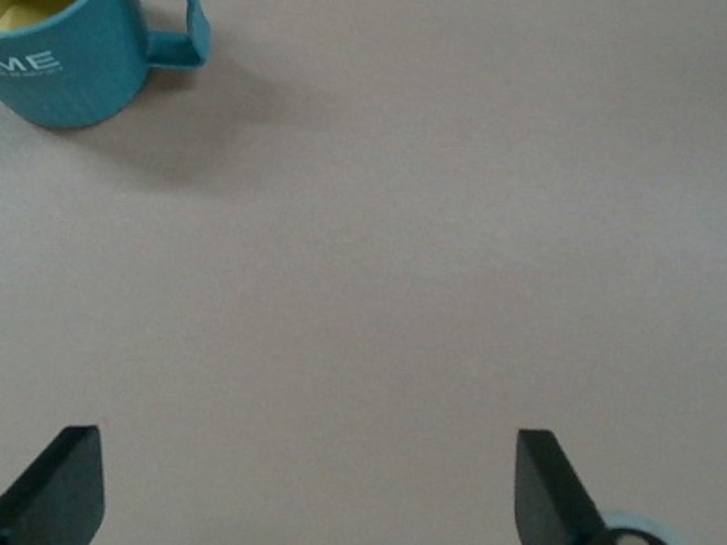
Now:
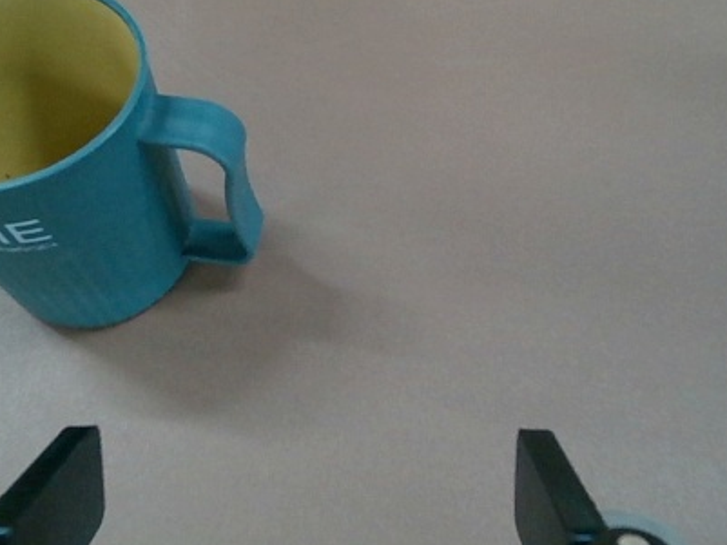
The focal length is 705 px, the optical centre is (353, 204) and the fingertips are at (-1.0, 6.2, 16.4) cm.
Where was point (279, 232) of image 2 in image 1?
[220, 36]
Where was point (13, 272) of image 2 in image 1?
[21, 91]
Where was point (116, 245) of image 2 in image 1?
[103, 63]
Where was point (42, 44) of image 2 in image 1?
out of view
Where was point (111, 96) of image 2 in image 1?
out of view
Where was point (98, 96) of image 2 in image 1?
out of view
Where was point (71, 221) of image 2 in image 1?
[73, 50]
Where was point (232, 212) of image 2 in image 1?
[191, 30]
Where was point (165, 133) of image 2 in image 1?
out of view
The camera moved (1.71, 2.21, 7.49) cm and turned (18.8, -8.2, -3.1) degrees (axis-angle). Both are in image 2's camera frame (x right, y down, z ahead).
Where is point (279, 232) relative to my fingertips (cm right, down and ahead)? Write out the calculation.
Same point in image 1: (220, 36)
Lens distortion: small
With the camera's turn undone = (220, 36) rotated by (-18.8, 8.2, 3.1) degrees = (328, 268)
Disparity in x = 328 - 279 = 49 px
Pixels from centre = 328 - 353 = -25 px
Depth = (focal length * move right - pixels from centre * move ahead) / disparity = (705 * 1.71 - (-25) * 7.49) / 49 = (1205.55 - (-187.25)) / 49 = 1392.8 / 49 = 28.4 cm
Right of the camera = (x - centre x) * depth / focal length = (279 - 353) * 28.4 / 705 = -3.0 cm
Down from the camera = (y - centre y) * depth / focal length = (232 - 204) * 28.4 / 705 = 1.1 cm
Offset = (right, down, depth) - fingertips = (-3.0, 1.1, 28.4) - (-1.0, 6.2, 16.4) = (-2.0, -5.1, 12.0) cm
Between the fingers? no
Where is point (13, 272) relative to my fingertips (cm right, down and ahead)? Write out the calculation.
Same point in image 1: (21, 91)
Lens distortion: small
With the camera's turn undone = (21, 91) rotated by (-18.8, 8.2, 3.1) degrees = (138, 310)
Disparity in x = 138 - 13 = 125 px
Pixels from centre = 138 - 353 = -215 px
Depth = (focal length * move right - pixels from centre * move ahead) / disparity = (705 * 1.71 - (-215) * 7.49) / 125 = (1205.55 - (-1610.35)) / 125 = 2815.9 / 125 = 22.5 cm
Right of the camera = (x - centre x) * depth / focal length = (13 - 353) * 22.5 / 705 = -10.9 cm
Down from the camera = (y - centre y) * depth / focal length = (272 - 204) * 22.5 / 705 = 2.2 cm
Offset = (right, down, depth) - fingertips = (-10.9, 2.2, 22.5) - (-1.0, 6.2, 16.4) = (-9.9, -4.0, 6.1) cm
Between the fingers? no
